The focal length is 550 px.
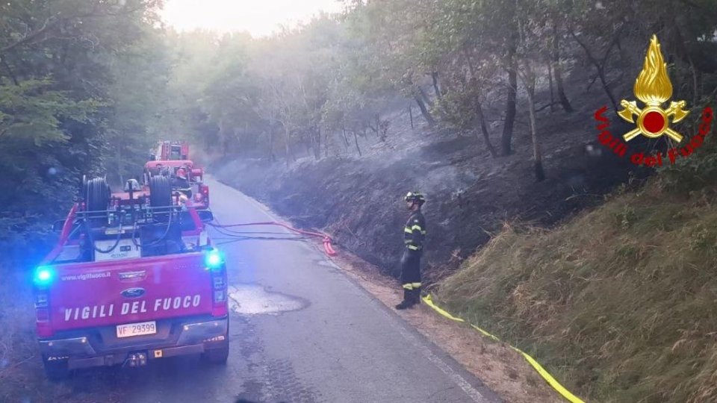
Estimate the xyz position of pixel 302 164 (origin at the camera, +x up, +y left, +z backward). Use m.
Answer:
(2.06, 3.14, -30.91)

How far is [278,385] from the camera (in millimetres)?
6262

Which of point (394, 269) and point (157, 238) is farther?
point (394, 269)

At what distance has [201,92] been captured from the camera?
4872cm

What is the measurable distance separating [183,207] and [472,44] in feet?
22.5

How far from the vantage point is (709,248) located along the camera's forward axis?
6.21 meters

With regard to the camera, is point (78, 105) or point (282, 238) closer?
point (78, 105)

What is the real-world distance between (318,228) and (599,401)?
13.9 m

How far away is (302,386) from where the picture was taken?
623 centimetres

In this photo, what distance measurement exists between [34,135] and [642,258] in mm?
10130

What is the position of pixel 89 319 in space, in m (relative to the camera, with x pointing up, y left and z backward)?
(-1.24, 2.83, -5.86)

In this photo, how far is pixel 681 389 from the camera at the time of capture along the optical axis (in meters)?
5.10

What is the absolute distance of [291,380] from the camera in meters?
6.41

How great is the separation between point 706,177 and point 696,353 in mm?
3103

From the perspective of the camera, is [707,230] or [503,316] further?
[503,316]

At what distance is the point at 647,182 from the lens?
871cm

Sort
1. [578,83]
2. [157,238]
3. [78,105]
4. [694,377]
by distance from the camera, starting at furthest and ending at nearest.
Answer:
[578,83]
[78,105]
[157,238]
[694,377]

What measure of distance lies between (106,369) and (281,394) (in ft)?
7.45

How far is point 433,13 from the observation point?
1297cm

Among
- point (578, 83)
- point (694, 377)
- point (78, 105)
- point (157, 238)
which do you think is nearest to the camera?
point (694, 377)

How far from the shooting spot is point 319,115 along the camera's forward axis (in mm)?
30734

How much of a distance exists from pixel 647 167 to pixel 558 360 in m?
4.36

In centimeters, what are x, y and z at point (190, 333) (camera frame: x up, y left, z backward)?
(-147, 187, -615)
